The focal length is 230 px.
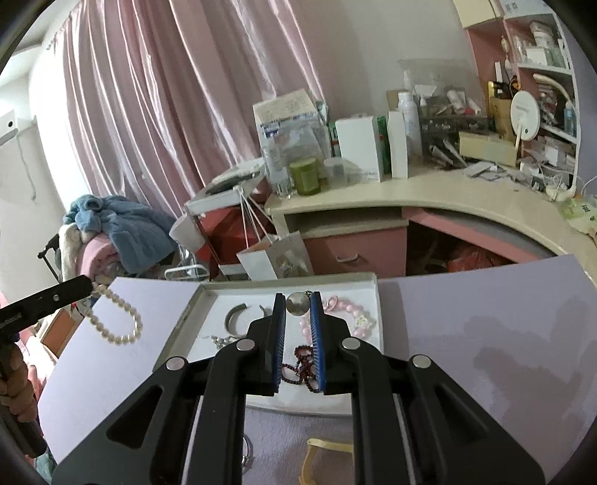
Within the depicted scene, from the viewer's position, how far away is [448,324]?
22.5cm

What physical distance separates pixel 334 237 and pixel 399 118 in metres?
0.390

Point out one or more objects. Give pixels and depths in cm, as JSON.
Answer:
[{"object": "tray", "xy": [368, 278], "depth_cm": 30.4}]

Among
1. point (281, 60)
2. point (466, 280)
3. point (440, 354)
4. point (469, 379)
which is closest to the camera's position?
point (469, 379)

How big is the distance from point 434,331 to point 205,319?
1.107ft

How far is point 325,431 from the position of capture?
0.171 meters

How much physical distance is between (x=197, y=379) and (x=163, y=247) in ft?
3.899

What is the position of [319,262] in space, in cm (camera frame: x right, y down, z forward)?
(7.0, 6.1, 73.2)

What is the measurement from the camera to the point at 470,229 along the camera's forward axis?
0.441 meters

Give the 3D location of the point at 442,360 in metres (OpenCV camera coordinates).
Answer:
(0.159, 0.130, 0.192)

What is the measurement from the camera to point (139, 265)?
35.11 inches

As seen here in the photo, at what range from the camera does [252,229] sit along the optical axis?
0.668 m

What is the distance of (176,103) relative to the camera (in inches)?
30.28

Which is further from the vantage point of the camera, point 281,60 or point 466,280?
point 281,60

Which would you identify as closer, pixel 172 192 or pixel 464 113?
pixel 464 113

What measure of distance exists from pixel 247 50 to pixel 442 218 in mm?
941

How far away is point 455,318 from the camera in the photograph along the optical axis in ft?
0.746

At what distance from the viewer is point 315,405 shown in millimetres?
198
